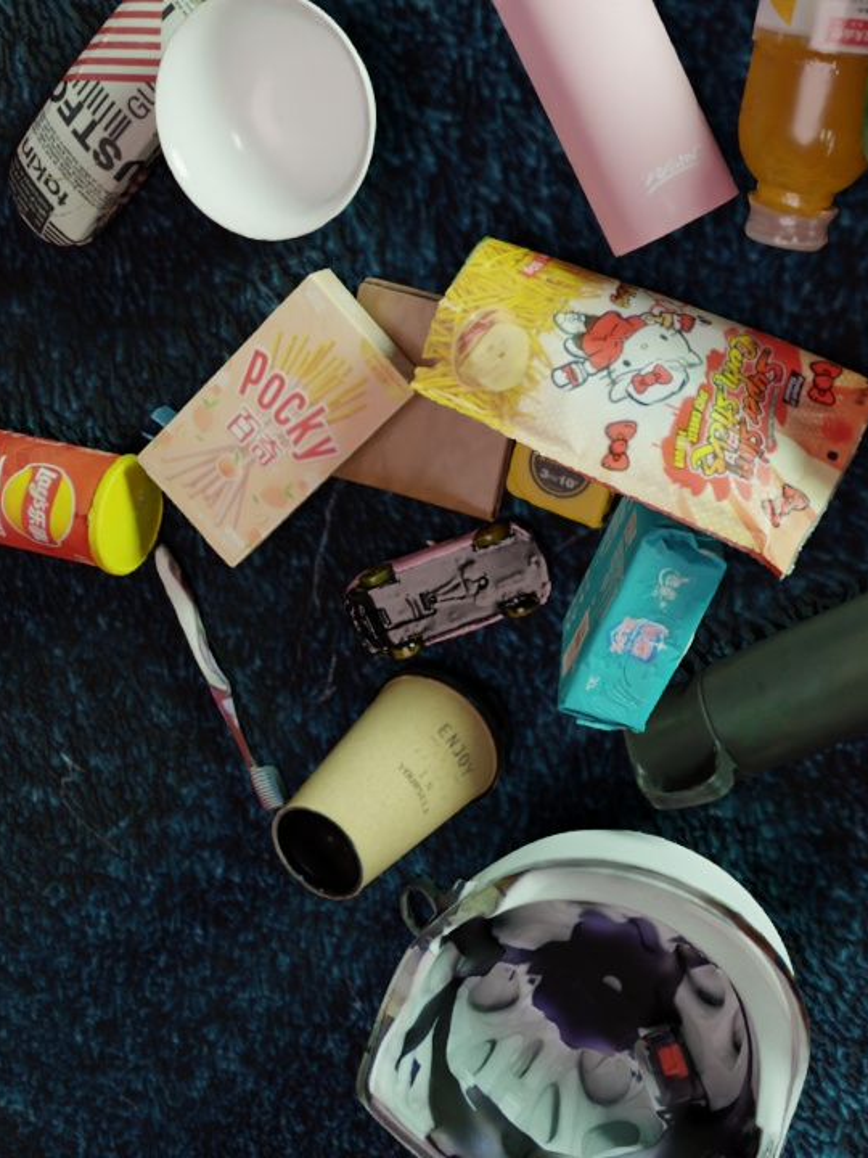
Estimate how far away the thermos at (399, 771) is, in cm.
83.9
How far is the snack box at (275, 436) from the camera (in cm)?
81.2
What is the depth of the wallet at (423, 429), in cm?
80.5
